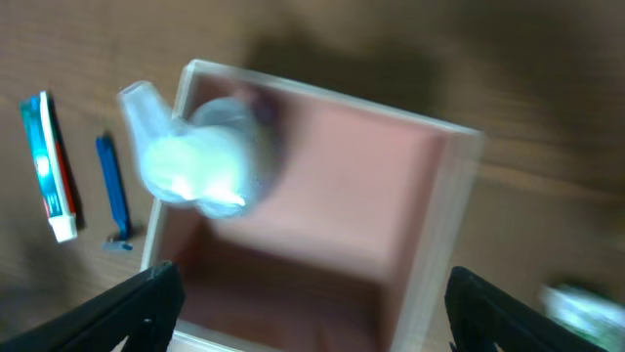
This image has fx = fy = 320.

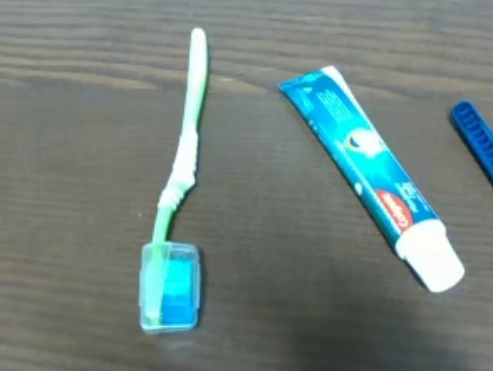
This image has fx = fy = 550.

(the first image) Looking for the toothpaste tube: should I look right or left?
left
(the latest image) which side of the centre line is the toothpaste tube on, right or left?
right
